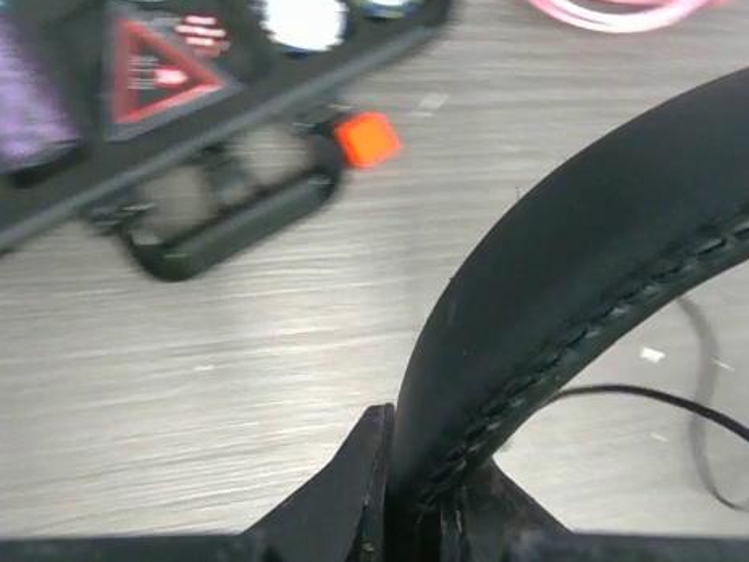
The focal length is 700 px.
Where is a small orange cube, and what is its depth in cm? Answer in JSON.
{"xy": [365, 134], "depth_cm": 42.2}
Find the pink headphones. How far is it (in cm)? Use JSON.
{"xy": [644, 2], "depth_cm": 45.6}
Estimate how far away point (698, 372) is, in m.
0.532
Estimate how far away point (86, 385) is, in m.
0.411
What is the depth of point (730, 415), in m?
0.543
